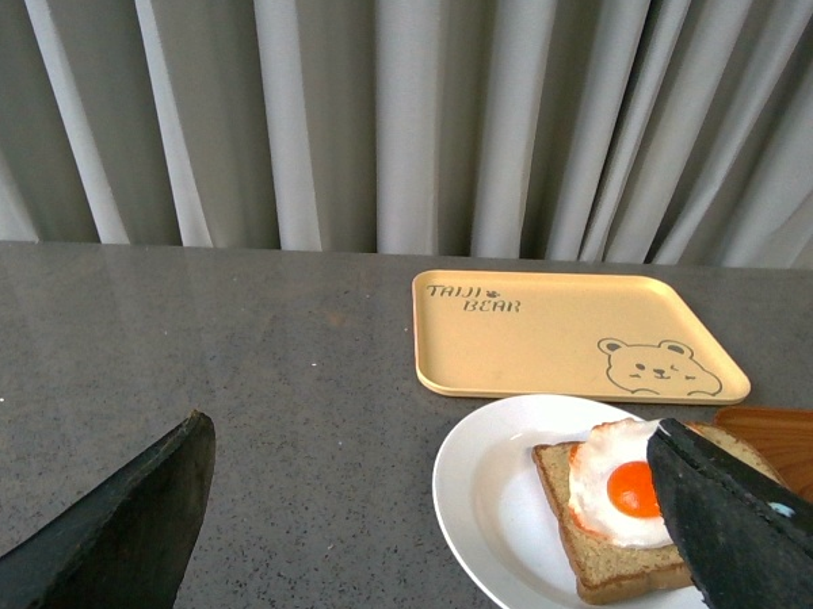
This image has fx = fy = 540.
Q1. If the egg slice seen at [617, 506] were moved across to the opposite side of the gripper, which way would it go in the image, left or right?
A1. left

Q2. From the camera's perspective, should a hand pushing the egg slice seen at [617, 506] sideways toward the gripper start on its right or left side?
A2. right

